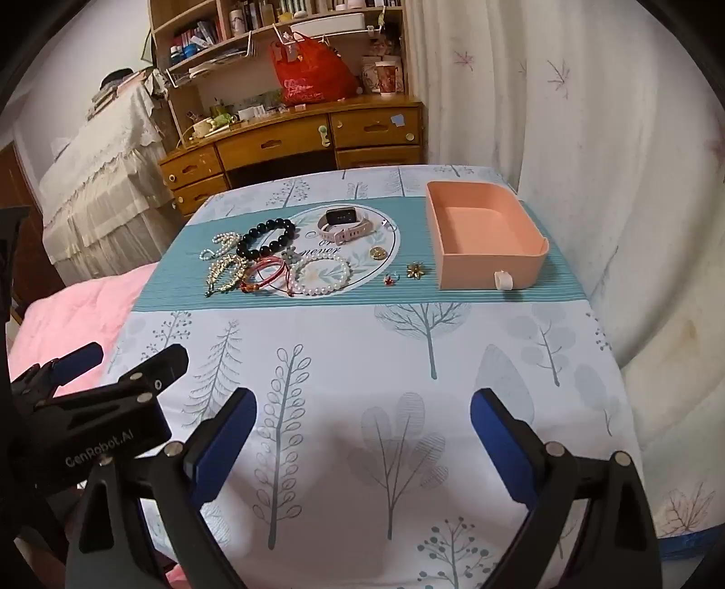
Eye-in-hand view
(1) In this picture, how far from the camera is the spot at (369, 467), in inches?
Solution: 7.4 in
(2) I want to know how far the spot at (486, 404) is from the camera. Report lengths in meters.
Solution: 0.097 m
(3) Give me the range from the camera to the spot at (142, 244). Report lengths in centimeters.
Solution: 112.1 cm
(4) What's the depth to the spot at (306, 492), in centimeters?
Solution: 17.9 cm
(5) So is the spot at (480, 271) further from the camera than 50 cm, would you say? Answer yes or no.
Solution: no
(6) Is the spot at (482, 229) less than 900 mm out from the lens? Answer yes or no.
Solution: yes
